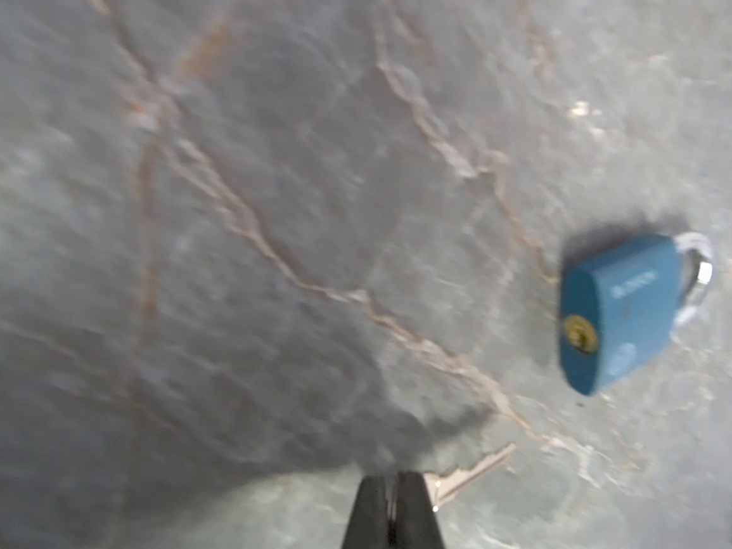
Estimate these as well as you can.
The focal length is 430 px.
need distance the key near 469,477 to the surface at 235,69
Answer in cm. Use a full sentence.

The actual distance between the key near 469,477 and the surface at 235,69 is close to 11.8 cm.

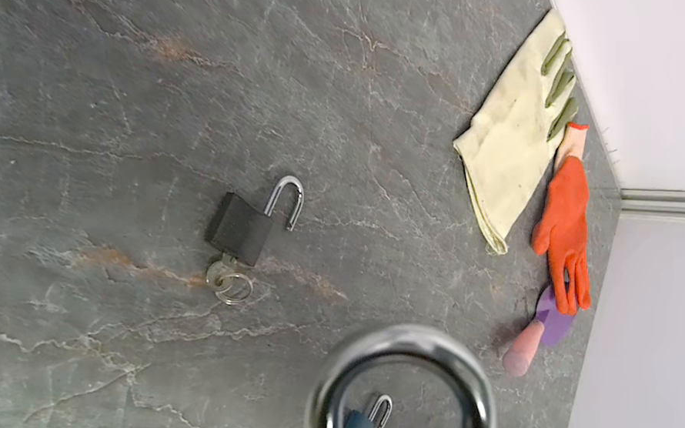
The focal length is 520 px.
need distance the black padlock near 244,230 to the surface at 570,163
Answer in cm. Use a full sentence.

The actual distance between the black padlock near 244,230 and the surface at 570,163 is close to 45.5 cm.

